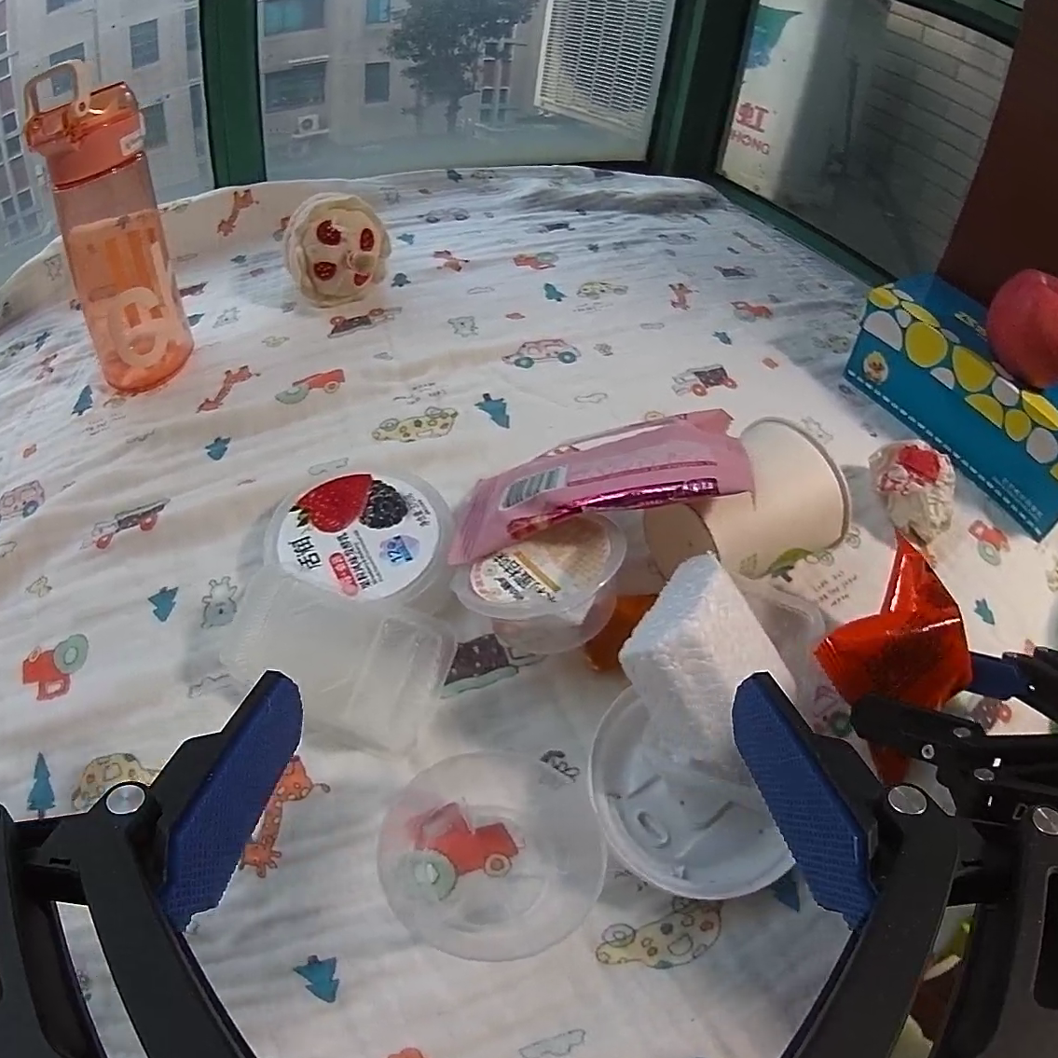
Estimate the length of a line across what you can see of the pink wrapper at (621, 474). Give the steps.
Actual span: about 13.3 cm
Opposite edges: (458, 516), (741, 445)
Apparent span = sqrt((741 - 458)^2 + (516 - 445)^2) = 292 px
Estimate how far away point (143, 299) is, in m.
0.295
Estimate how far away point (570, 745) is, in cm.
21.4
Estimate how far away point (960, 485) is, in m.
0.337
